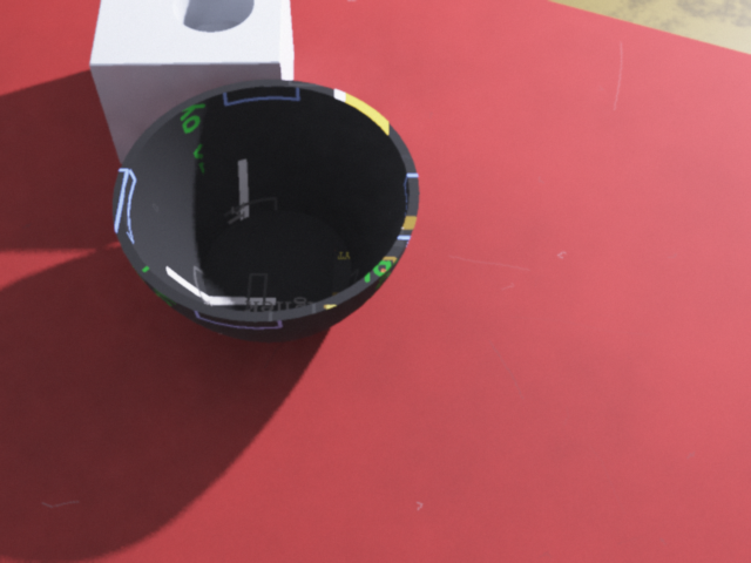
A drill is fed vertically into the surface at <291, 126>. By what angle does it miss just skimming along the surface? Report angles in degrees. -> 20
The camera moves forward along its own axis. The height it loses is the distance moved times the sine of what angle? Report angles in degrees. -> 57
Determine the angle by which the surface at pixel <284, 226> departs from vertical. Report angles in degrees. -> 90
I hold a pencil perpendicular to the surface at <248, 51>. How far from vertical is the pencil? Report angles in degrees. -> 0
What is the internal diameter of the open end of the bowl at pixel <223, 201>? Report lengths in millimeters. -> 86
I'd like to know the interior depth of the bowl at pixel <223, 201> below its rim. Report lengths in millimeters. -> 43
